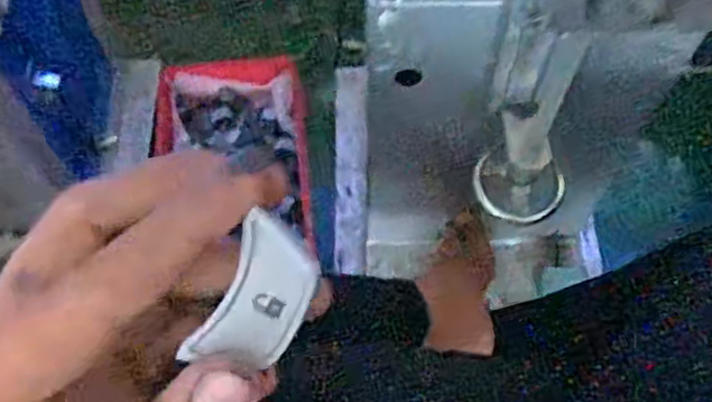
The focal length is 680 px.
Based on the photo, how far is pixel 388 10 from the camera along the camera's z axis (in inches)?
23.99

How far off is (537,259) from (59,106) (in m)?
0.702

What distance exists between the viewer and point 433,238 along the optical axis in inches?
38.32

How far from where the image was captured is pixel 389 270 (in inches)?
40.43

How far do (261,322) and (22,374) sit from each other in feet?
0.165

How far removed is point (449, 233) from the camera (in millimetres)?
952

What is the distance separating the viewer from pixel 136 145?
3.888ft

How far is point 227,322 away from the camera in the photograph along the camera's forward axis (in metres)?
0.157

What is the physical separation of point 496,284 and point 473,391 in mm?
402

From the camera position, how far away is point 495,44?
0.645 m

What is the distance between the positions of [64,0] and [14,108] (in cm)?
20.5

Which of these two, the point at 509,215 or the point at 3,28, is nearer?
the point at 509,215

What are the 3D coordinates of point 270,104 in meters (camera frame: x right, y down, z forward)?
(-0.152, -0.174, 1.234)

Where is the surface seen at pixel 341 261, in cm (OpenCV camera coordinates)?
(-2.1, 9.4, 107.2)

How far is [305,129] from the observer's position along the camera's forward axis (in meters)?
1.193

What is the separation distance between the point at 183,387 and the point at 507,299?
908mm

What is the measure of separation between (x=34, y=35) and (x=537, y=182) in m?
0.637

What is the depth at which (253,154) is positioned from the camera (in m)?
1.182

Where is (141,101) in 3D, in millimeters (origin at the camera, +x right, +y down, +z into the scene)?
(-377, -176, 1214)
